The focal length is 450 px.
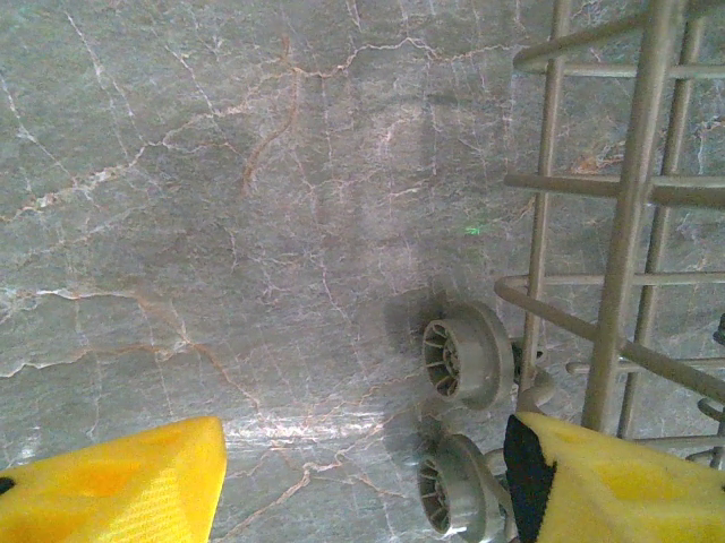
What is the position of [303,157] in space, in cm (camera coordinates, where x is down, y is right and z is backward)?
(-3.5, -1.6, -13.6)

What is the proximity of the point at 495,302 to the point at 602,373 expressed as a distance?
8.5 cm

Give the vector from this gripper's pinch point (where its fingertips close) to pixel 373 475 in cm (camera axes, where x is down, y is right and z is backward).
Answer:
(4.4, 0.5, -7.7)

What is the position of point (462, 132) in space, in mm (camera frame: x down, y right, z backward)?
(-47, 36, -150)

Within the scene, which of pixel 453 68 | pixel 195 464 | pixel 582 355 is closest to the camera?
pixel 195 464

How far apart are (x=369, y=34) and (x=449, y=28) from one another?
2.7 cm

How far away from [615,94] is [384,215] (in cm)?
10.2

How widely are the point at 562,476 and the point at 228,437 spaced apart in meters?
0.11

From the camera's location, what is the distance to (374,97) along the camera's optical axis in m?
0.14

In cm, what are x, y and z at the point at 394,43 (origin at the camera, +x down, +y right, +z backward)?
(-7.0, 1.2, -13.6)

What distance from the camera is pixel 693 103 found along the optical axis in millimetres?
178

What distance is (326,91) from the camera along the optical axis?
13.3 centimetres

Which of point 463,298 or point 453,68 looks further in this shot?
point 463,298

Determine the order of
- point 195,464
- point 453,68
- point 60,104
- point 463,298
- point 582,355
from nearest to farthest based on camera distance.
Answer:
point 195,464 < point 60,104 < point 453,68 < point 463,298 < point 582,355

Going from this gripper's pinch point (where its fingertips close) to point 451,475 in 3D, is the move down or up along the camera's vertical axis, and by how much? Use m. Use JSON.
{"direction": "down", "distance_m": 0.033}

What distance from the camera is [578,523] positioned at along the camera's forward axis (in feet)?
0.21

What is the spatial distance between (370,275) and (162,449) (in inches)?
3.54

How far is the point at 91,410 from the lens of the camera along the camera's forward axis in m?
0.13

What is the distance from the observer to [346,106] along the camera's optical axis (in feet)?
0.45

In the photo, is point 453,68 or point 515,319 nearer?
point 453,68

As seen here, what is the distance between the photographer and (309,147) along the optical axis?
135mm

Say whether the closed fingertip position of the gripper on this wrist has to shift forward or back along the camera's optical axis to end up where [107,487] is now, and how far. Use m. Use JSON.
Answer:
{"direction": "back", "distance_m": 0.020}

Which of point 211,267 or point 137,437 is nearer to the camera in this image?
point 137,437

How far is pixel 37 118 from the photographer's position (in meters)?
0.11

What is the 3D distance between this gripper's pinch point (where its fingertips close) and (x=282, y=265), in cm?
6.5

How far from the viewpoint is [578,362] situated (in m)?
0.18

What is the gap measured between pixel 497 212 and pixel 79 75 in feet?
0.44
